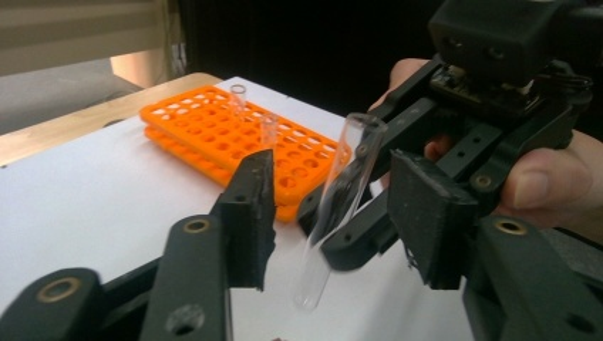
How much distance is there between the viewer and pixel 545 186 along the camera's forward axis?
0.116 m

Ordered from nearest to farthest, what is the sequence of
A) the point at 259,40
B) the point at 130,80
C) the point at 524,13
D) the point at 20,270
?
the point at 524,13, the point at 20,270, the point at 259,40, the point at 130,80

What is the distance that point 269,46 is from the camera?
4.196 feet

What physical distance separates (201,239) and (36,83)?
96.49 inches

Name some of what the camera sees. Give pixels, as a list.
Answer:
- clear tube [334, 206]

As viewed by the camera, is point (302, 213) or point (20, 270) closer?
point (302, 213)

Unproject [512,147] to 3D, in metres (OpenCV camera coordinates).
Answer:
(0.085, -0.010, 0.124)

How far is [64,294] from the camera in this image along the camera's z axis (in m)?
0.056

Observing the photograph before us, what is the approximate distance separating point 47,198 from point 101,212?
0.060 metres

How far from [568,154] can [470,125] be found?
4.0 centimetres

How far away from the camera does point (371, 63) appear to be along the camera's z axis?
1038 millimetres

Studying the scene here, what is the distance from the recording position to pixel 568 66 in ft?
0.436

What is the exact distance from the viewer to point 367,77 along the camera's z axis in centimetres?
106.8

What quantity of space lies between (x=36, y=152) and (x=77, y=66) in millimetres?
2228

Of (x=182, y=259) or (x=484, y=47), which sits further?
(x=484, y=47)

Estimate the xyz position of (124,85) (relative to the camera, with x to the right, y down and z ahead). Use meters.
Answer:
(-1.142, -0.548, 1.981)

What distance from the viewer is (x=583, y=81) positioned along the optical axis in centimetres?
13.0

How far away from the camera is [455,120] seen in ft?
0.515
